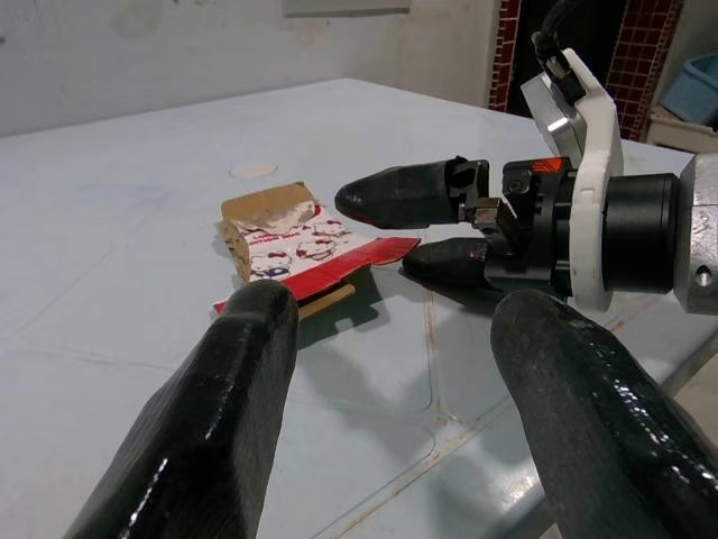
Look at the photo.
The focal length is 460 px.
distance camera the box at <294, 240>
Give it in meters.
about 0.323 m
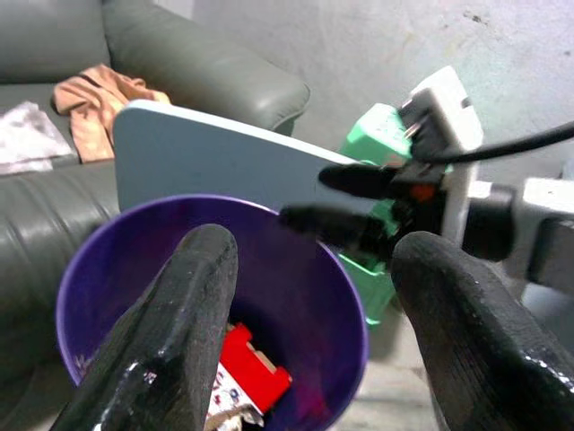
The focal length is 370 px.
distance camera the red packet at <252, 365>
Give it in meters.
about 0.515 m
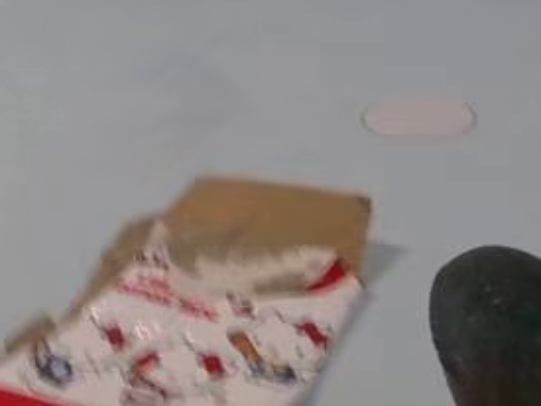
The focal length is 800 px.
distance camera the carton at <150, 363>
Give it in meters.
about 0.231 m
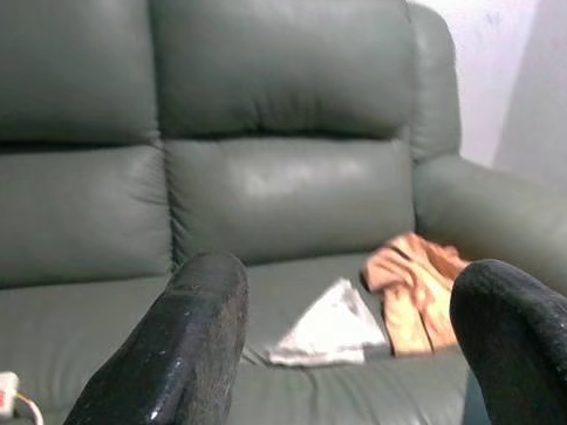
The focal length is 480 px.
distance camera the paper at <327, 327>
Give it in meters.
about 0.752 m
